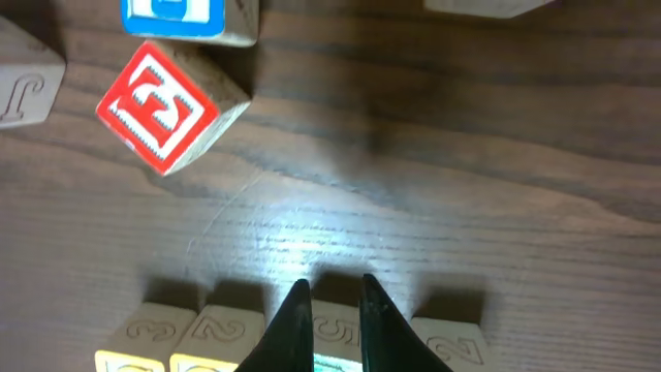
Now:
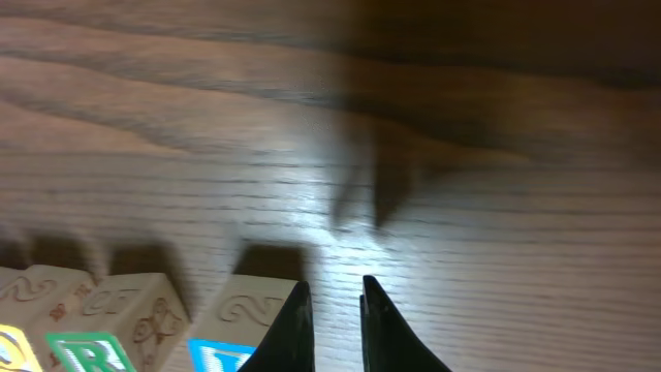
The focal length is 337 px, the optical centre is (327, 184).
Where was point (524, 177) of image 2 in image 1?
out of view
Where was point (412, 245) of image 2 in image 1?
[582, 295]
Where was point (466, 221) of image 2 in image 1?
[631, 278]
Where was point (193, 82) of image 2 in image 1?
[430, 159]
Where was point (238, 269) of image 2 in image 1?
[419, 313]
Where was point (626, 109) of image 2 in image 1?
out of view
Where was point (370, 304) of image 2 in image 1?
on the gripper
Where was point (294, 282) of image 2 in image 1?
[471, 325]
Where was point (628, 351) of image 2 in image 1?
out of view
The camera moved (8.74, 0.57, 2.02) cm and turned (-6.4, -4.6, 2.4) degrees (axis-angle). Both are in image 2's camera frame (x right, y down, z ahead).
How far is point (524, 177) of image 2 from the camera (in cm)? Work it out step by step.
Same point in image 1: out of view, so can't triangulate
Depth by eye ≈ 9.3 cm
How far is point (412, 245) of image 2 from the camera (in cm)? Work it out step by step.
Same point in image 1: (582, 295)
Lens distortion: small
With the camera's turn undone = (582, 295) rotated by (6.4, 4.6, -2.4) degrees = (623, 249)
Disparity in x = 623 − 412 = 211 px
Pixels from centre = 623 − 327 = 296 px
Depth = (focal length × move right − pixels from centre × move ahead) / disparity = (337 × 8.74 − 296 × 2.02) / 211 = (2945.38 − 597.92) / 211 = 2347.46 / 211 = 11.1 cm
